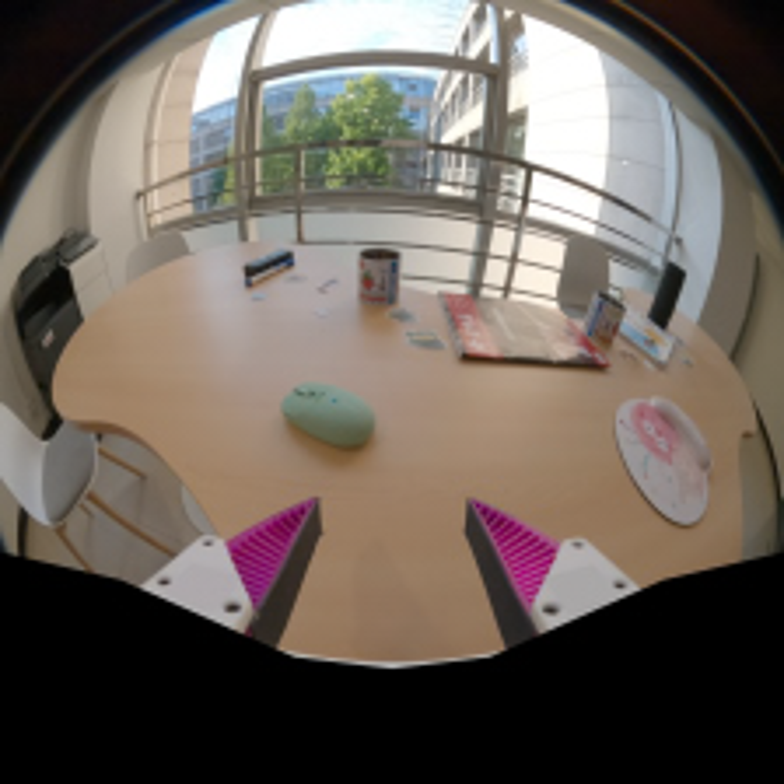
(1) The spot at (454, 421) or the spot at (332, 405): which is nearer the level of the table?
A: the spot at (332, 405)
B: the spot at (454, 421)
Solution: B
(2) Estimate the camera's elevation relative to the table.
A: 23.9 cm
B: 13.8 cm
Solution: A
